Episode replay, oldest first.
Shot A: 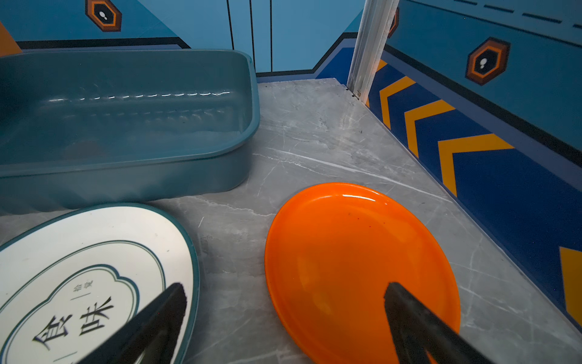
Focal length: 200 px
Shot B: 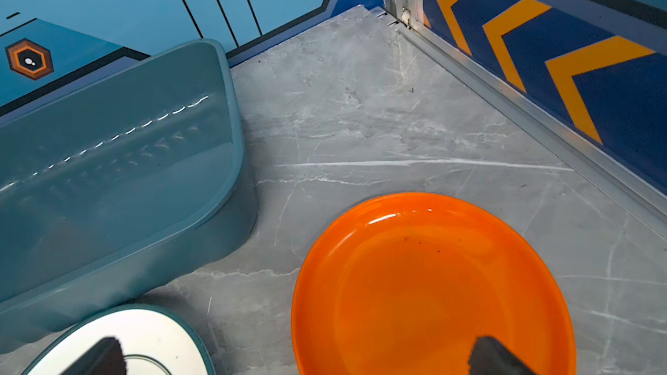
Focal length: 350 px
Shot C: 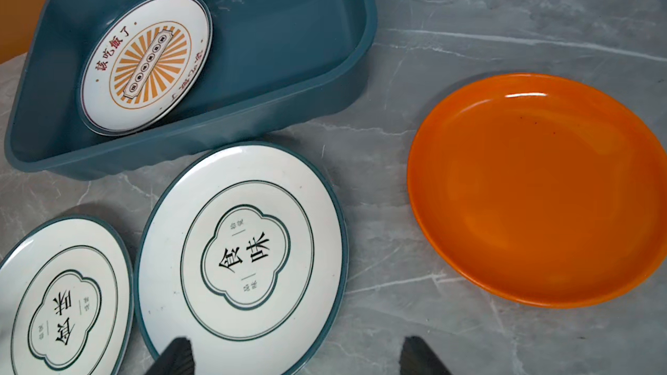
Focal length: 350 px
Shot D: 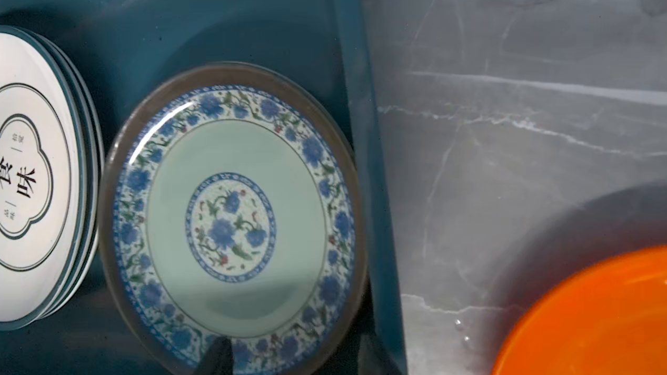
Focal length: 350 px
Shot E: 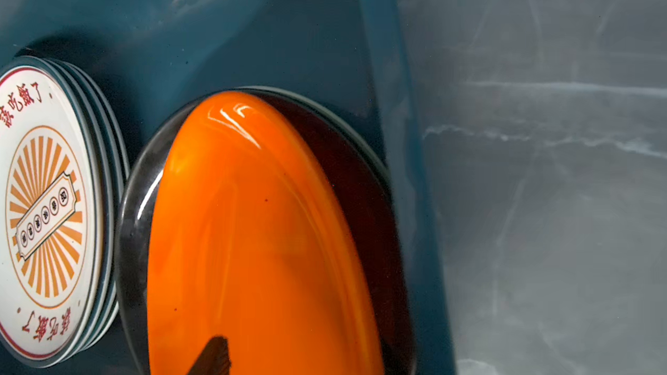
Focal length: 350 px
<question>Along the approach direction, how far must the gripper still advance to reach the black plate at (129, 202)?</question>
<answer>Something like 9.0 cm.</answer>
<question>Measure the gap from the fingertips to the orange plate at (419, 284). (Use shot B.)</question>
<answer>I'd put it at 15.6 cm.</answer>
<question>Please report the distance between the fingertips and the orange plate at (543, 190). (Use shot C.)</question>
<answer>That's about 22.1 cm.</answer>
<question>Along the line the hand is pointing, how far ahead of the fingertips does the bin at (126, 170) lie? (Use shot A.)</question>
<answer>Something like 9.1 cm.</answer>
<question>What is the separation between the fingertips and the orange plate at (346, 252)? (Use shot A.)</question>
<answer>Roughly 10.7 cm.</answer>
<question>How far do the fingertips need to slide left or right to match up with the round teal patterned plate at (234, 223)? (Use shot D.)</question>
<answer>Best guess: 3.0 cm left.</answer>
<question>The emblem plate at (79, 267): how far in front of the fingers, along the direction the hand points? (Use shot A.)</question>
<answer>Approximately 5.9 cm.</answer>
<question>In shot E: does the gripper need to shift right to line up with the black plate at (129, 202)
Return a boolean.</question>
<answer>false</answer>
